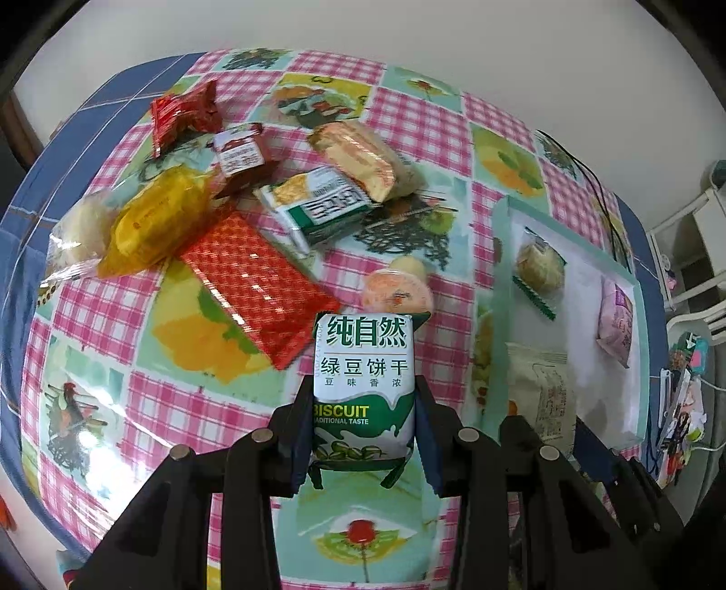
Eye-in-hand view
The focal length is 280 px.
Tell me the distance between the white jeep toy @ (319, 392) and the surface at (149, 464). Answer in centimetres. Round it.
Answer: I can't find the white jeep toy in this picture.
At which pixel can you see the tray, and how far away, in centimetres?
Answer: (585, 344), 23 centimetres
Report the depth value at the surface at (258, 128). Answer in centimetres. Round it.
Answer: Roughly 19 centimetres.
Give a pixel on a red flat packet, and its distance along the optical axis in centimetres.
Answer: (258, 282), 17 centimetres
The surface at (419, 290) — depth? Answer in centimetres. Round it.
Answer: Roughly 16 centimetres.
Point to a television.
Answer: No television in view, so I can't say.
